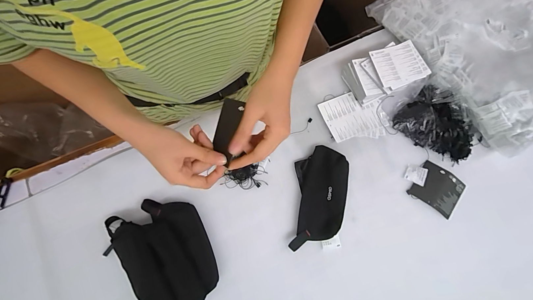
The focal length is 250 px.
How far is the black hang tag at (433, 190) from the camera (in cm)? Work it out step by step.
Opposite edges: (413, 182), (454, 208)
Actual span ≈ 10.4 cm
Span in the image = √((454 - 413)² + (208 - 182)²) = 49 px
Depth = focal length · actual span / span in the image = 250 · 10.4 / 49 = 53.1 cm
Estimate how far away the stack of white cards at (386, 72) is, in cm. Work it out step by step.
Opposite edges: (348, 87), (419, 53)
Actual span ≈ 17.8 cm
Span in the image = √((419 - 348)² + (87 - 53)²) = 79 px
Depth = focal length · actual span / span in the image = 250 · 17.8 / 79 = 56.3 cm
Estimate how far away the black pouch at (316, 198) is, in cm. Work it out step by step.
Opposite edges: (323, 145), (316, 240)
Actual span ≈ 19.5 cm
Span in the image = √((323 - 316)² + (240 - 145)²) = 95 px
Depth = focal length · actual span / span in the image = 250 · 19.5 / 95 = 51.3 cm
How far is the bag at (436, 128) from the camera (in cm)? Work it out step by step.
Opposite edges: (402, 102), (469, 156)
Actual span ≈ 18.9 cm
Span in the image = √((469 - 402)² + (156 - 102)²) = 86 px
Depth = focal length · actual span / span in the image = 250 · 18.9 / 86 = 54.9 cm
